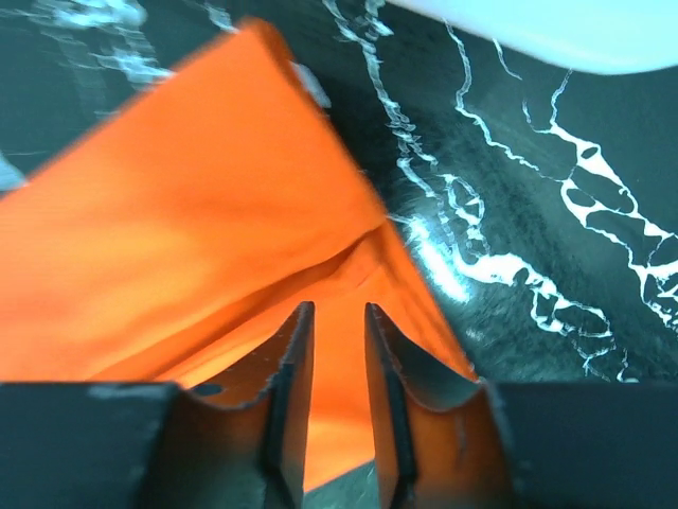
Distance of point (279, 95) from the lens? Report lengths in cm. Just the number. 17.2
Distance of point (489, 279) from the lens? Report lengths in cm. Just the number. 19.9
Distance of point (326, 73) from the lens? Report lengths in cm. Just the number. 17.7
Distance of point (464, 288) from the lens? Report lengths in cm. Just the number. 20.2
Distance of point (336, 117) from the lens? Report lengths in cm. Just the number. 18.2
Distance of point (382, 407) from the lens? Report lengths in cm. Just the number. 9.4
